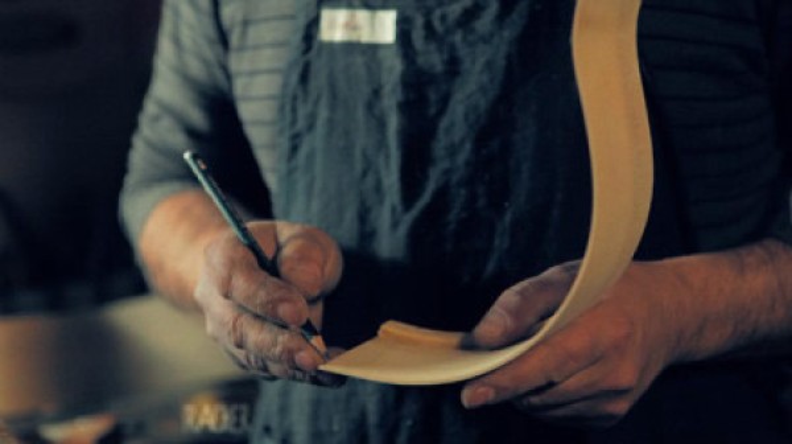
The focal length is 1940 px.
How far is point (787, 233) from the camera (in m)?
1.500
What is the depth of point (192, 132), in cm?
173.3
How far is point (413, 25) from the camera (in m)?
1.496
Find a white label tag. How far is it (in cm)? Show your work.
Pixel: (358, 25)
Edges: (320, 25), (395, 27)
Apparent size = sqrt((395 - 320)^2 + (27 - 25)^2) = 75 px
True size ≈ 5.9 cm
Distance = focal length * true size / apparent size = 1940 * 5.9 / 75 = 152.6 cm
